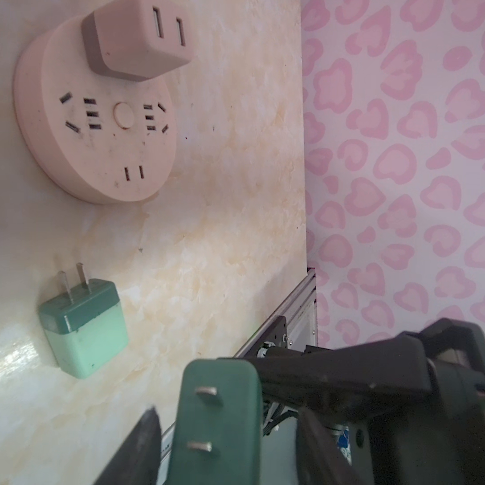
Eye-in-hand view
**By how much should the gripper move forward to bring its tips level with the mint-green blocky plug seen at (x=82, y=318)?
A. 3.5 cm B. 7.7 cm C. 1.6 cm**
B.

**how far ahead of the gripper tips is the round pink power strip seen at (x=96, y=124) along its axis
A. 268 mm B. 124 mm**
B.

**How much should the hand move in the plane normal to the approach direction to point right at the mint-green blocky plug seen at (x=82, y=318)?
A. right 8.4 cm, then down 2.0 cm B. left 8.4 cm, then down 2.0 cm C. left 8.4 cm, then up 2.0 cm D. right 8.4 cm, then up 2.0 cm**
B.

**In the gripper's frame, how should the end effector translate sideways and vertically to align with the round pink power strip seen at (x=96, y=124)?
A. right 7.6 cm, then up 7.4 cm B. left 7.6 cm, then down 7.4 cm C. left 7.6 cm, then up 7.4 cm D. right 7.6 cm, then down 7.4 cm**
C.

